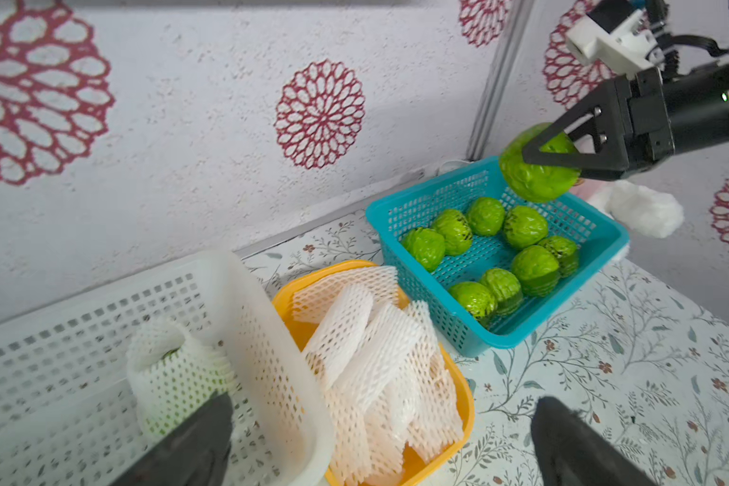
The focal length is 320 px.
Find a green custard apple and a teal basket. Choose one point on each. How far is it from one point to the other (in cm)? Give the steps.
Green custard apple: pixel (423, 242), depth ~ 48.9 cm
Teal basket: pixel (405, 210), depth ~ 51.4 cm
Gap in the image plane ~ 5.5 cm
Depth gap = 51.4 - 48.9 = 2.5 cm
Total distance = sqrt(gap in the image plane**2 + depth gap**2) = sqrt(5.5**2 + 2.5**2) = 6.0 cm
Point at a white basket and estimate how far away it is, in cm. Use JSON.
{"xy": [47, 432], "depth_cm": 31.5}
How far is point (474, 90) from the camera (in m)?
0.719
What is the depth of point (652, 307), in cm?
52.8
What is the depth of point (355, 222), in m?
0.588
